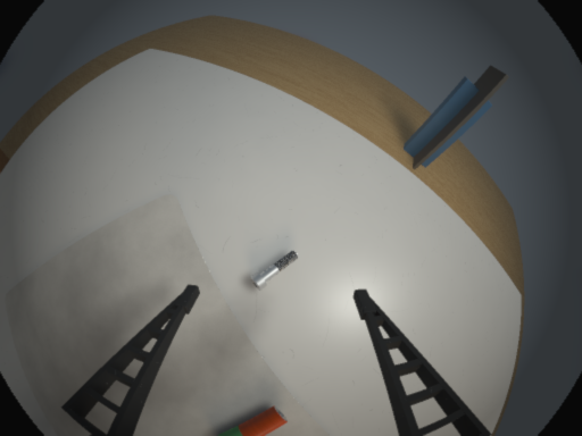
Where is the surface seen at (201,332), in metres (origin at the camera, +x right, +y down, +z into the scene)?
(-0.077, 0.099, 0.147)

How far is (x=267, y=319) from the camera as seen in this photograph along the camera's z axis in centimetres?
16.9

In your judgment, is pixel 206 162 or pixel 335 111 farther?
pixel 335 111

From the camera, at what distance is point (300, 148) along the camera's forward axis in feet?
0.873

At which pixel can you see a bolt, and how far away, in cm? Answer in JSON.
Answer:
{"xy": [273, 270], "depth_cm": 17.7}

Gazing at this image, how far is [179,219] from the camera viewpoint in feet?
0.598

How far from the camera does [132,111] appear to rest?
8.75 inches

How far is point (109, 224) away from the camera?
156 mm

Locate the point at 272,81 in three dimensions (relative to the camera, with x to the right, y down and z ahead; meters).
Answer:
(-0.200, -1.462, 1.841)

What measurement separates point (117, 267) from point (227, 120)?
0.752 ft

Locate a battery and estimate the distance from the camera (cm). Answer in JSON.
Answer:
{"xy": [259, 424], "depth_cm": 10.7}

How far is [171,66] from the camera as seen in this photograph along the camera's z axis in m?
0.291

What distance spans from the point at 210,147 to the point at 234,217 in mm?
101

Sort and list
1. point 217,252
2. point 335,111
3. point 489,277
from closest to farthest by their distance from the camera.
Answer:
point 217,252 → point 489,277 → point 335,111

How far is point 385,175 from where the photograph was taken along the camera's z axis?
29.3 cm

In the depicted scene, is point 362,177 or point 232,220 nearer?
point 232,220

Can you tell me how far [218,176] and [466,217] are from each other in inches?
109.30

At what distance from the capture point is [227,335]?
15.2cm

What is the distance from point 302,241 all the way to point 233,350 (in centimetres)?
12.7
